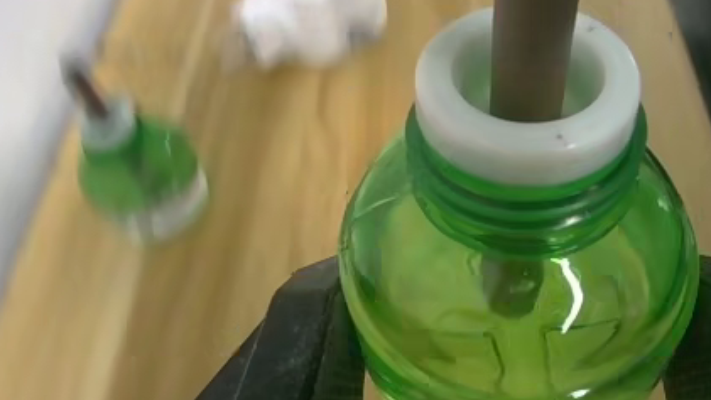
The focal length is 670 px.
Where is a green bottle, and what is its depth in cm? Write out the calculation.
Position in the image: (142, 178)
Opposite edges: (93, 205), (148, 116)
Apparent size = sqrt((148 - 93)**2 + (205 - 116)**2) = 105 px
Actual size ~ 3.9 cm
Distance = focal length * actual size / apparent size = 670 * 3.9 / 105 = 24.9 cm
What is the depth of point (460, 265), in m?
0.07
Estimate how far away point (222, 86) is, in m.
0.30
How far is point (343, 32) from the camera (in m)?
0.31
